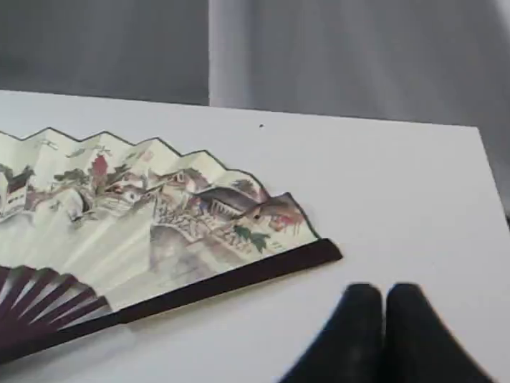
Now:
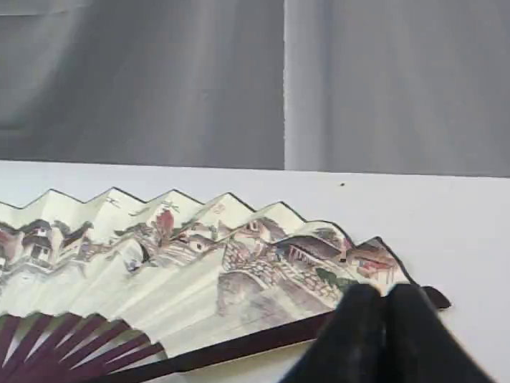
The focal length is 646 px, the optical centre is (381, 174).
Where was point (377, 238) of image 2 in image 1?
[287, 194]
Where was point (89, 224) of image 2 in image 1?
[31, 170]
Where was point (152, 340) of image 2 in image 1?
[98, 294]
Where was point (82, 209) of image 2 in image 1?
[20, 147]
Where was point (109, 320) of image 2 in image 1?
[60, 273]
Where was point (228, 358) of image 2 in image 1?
[161, 310]
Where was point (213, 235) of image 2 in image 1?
[144, 184]
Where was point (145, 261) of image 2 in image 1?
[85, 211]
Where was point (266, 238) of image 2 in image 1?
[191, 188]
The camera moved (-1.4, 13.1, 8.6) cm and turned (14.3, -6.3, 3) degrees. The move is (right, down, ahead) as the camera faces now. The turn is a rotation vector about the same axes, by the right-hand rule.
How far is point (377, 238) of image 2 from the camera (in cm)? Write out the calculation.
Match in image 1: (287, 194)
Lens distortion: small
With the camera's turn undone = (287, 194) rotated by (-14.3, 6.3, -3) degrees = (362, 362)
Parallax in y = 362 − 238 = 124 px
Pixels from centre = 362 − 174 = 188 px
Depth = (focal length × move down − pixels from centre × move ahead) / parallax = (646 × 13.1 − 188 × 8.6) / 124 = (8462.6 − 1616.8) / 124 = 6845.8 / 124 = 55.2 cm
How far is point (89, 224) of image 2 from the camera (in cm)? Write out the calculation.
Match in image 1: (31, 170)
Lens distortion: small
With the camera's turn undone = (31, 170) rotated by (-14.3, 6.3, -3) degrees = (113, 347)
Parallax in y = 347 − 224 = 123 px
Pixels from centre = 347 − 174 = 173 px
Depth = (focal length × move down − pixels from centre × move ahead) / parallax = (646 × 13.1 − 173 × 8.6) / 123 = (8462.6 − 1487.8) / 123 = 6974.8 / 123 = 56.7 cm
